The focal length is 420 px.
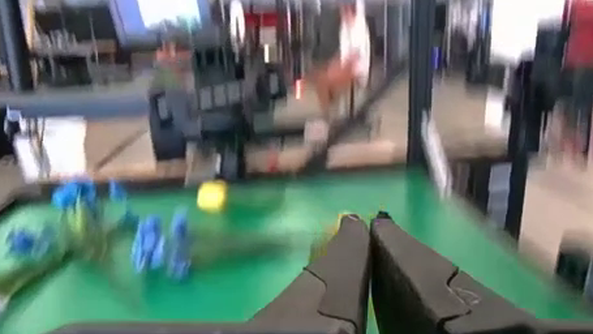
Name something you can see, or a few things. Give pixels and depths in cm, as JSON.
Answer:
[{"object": "blue flowers", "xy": [158, 239], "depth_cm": 50.5}]

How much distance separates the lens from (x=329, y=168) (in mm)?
819

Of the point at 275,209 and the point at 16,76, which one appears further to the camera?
the point at 16,76

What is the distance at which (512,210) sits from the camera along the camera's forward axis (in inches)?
34.09

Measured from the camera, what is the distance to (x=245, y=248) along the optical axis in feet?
1.810

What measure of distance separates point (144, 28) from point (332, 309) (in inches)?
45.80

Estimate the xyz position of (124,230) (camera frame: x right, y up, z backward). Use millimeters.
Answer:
(-246, -91, -630)

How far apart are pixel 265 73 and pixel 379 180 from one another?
305mm

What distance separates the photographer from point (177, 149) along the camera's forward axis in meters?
1.077

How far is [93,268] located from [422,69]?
0.609 meters

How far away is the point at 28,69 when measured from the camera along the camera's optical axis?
1.091 metres

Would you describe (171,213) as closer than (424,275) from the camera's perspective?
No

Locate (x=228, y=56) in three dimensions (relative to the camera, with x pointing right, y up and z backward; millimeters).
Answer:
(-96, 158, -613)

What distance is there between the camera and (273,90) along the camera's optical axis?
2.041 feet

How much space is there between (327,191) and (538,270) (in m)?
0.363

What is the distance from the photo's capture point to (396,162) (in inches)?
32.85

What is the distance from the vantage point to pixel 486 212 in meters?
0.858
